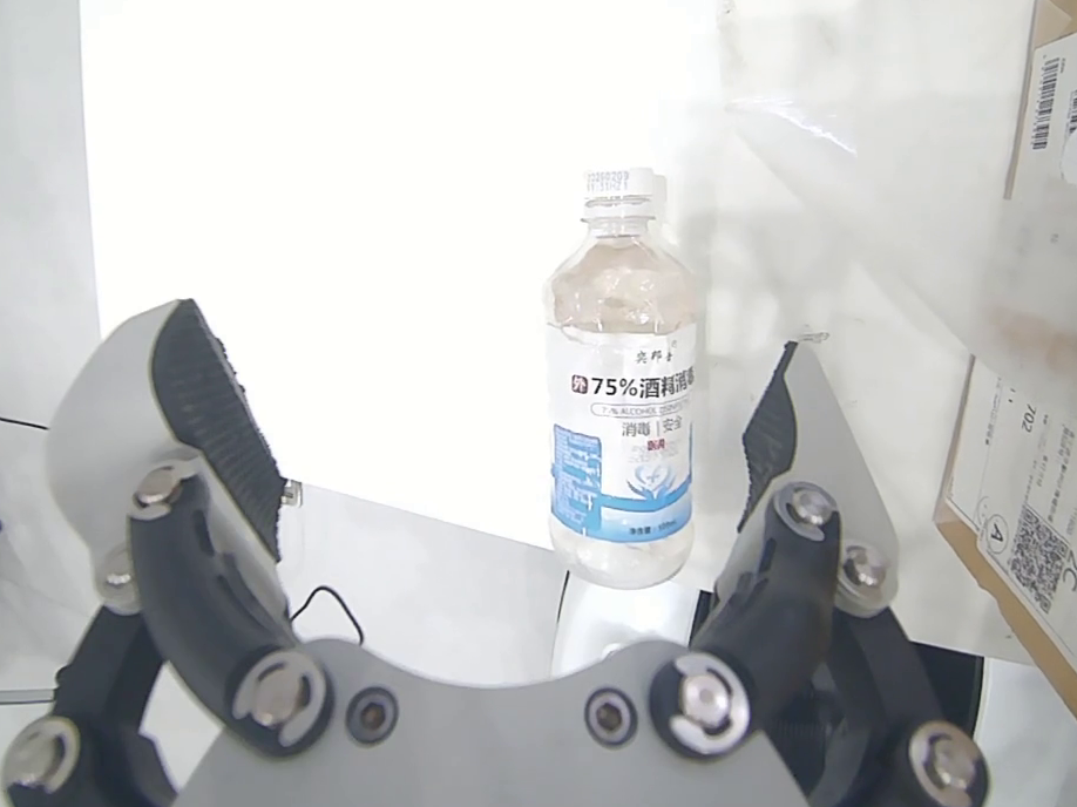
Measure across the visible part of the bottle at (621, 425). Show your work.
True size ~ 17.2 cm
Edges: (621, 170), (621, 588)
Apparent size = 588 - 170 = 418 px
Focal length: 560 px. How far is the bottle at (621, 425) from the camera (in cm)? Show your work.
Distance = focal length * true size / apparent size = 560 * 17.2 / 418 = 23.0 cm
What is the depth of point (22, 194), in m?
1.18
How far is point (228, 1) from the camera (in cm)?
29.6
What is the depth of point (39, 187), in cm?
115.8
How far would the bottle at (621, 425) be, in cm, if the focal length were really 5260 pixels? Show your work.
Distance = focal length * true size / apparent size = 5260 * 17.2 / 418 = 216.4 cm
